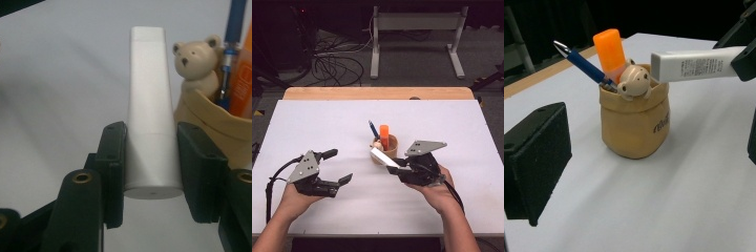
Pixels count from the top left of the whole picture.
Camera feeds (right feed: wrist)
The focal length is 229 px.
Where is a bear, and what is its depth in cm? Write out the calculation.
Position in the image: (633, 82)
Edges: (633, 62), (633, 97)
Apparent size = 97 - 62 = 35 px
Actual size ≈ 3.1 cm
Depth = focal length * actual size / apparent size = 229 * 3.1 / 35 = 20.3 cm
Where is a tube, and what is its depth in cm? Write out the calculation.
Position in the image: (696, 64)
Edges: (650, 67), (731, 62)
Apparent size = sqrt((731 - 650)^2 + (67 - 62)^2) = 81 px
Actual size ≈ 6.4 cm
Depth = focal length * actual size / apparent size = 229 * 6.4 / 81 = 18.1 cm
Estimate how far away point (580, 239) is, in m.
0.186
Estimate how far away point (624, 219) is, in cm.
19.7
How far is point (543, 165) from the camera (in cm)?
8.0
